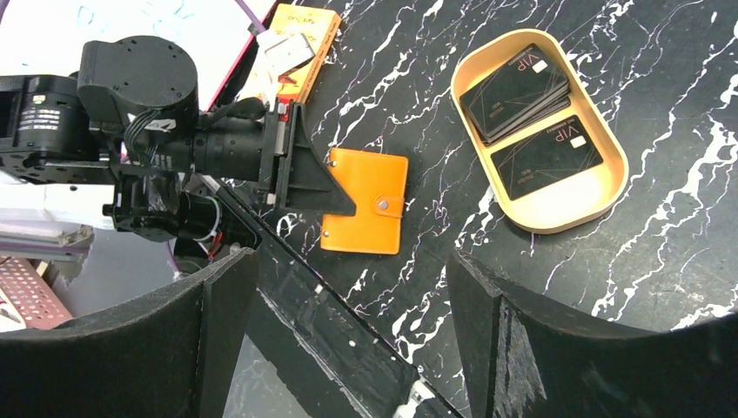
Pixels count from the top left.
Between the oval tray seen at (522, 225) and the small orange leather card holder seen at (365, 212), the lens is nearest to the oval tray.
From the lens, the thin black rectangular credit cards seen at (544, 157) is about 35.3 centimeters away.
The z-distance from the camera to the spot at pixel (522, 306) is 8.5 centimeters.
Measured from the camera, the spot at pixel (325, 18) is 51.0 centimeters away.
